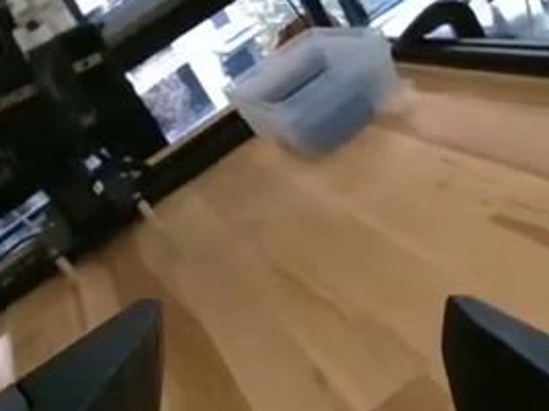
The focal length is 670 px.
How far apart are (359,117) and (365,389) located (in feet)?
1.091

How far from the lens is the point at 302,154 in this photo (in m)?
0.654

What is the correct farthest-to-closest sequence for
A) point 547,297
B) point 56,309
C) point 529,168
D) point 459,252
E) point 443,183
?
point 56,309 → point 443,183 → point 529,168 → point 459,252 → point 547,297

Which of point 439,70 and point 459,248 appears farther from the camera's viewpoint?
point 439,70

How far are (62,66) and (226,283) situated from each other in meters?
0.226

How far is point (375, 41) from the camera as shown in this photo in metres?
0.635

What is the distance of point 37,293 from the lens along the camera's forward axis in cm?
71.7

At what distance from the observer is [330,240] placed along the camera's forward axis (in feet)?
1.602

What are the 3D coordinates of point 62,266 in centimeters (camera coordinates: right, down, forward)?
(-23.5, 6.8, 72.5)

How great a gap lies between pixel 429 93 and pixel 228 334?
0.308 m

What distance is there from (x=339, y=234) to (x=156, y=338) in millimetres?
396

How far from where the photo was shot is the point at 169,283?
0.569 m

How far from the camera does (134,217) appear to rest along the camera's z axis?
760 millimetres

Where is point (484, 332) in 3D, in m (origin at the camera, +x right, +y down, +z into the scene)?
(0.028, 0.017, 0.091)

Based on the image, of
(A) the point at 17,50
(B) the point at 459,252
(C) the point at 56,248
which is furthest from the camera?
(C) the point at 56,248

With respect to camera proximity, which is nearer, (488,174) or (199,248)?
(488,174)

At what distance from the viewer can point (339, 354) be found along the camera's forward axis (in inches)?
14.69

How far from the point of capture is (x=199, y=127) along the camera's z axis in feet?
2.817

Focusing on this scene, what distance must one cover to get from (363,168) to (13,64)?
29.8cm

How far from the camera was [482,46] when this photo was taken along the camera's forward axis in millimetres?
609

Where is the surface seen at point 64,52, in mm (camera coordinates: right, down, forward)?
(-176, -129, 551)

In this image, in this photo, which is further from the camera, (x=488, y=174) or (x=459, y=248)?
(x=488, y=174)

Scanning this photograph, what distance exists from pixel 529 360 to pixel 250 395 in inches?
12.59
